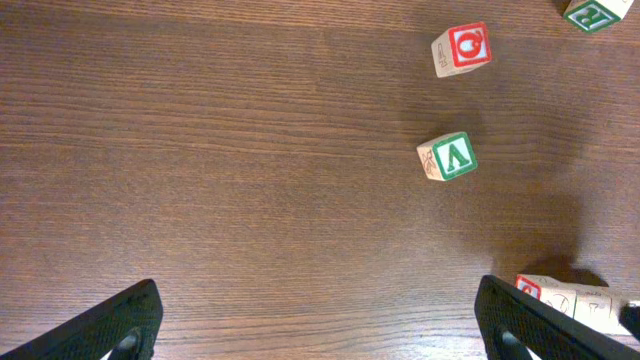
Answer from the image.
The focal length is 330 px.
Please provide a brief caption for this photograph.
Small lettered blocks on dark wood

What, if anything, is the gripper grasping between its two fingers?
The gripper is not grasping anything between its two fingers.

What's the depth of the green-V cube near <447, 157> in this frame (cm)?
24.6

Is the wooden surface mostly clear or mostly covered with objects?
The wooden surface is mostly clear.

